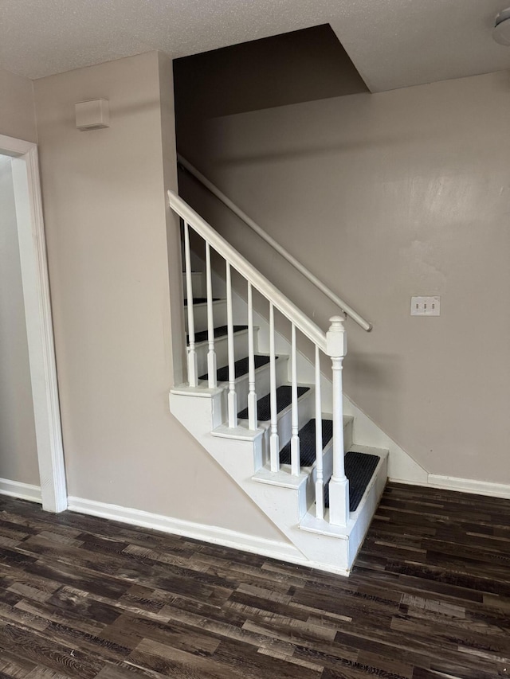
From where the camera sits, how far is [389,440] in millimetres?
2965

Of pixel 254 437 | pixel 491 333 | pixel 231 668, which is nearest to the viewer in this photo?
pixel 231 668

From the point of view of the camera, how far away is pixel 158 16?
1.90 meters

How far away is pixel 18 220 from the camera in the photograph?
256 cm

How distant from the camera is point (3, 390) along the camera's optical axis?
292 centimetres

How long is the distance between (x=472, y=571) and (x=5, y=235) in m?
2.95

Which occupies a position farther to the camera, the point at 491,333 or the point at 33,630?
the point at 491,333

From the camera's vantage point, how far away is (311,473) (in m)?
2.28

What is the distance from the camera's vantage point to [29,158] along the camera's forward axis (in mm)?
2500

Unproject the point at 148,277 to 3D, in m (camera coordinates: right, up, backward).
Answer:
(-0.53, 0.31, -2.35)

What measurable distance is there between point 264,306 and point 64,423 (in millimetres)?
1454

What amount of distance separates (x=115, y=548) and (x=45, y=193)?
1886 mm

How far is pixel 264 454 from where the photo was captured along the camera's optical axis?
231cm

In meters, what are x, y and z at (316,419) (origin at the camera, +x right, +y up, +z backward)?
(0.27, -0.35, -2.08)

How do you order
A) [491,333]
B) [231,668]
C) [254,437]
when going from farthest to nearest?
[491,333] > [254,437] > [231,668]

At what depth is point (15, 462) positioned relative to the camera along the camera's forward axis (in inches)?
116

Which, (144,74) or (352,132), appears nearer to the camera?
(144,74)

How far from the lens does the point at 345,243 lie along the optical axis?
294cm

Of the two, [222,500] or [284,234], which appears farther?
[284,234]

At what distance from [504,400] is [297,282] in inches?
55.3

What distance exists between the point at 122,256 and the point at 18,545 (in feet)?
5.10

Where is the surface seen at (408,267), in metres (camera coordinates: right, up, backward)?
(0.90, 0.43, -2.80)

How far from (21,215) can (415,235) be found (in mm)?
2189
